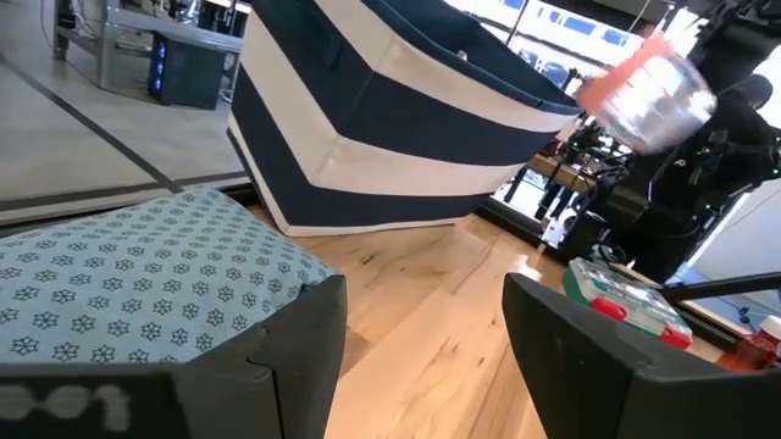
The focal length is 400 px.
- the teal patterned cloth located at (137,282) distance from fingertips (centimeters): 20
